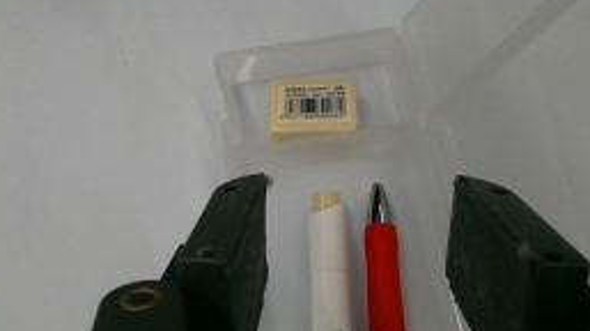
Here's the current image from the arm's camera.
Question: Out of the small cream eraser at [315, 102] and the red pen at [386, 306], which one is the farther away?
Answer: The small cream eraser

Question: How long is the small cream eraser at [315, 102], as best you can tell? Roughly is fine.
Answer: 3 cm

